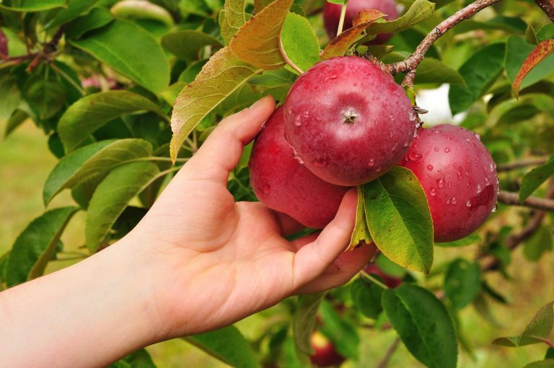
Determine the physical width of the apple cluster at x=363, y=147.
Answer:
135 millimetres
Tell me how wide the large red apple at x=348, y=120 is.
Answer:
71 millimetres
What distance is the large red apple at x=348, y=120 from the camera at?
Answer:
497 millimetres
